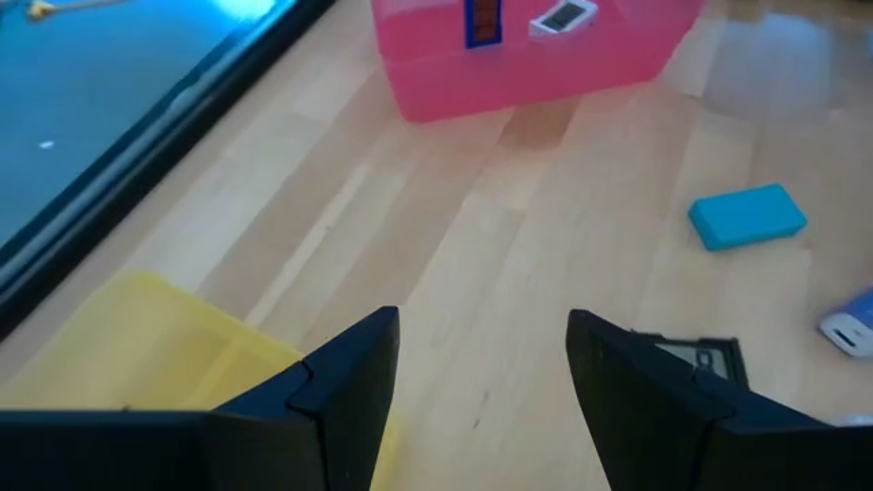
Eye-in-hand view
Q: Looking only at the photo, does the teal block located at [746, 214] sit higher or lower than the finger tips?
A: Higher.
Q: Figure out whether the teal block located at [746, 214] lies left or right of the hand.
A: Right.
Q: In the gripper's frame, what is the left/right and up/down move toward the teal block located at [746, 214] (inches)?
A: Right by 7.7 in / down by 0.9 in.
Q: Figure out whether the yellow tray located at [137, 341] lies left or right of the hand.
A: Left.
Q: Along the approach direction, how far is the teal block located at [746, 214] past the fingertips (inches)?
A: 7.5 in.
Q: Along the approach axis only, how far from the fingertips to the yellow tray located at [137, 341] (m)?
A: 0.138 m.
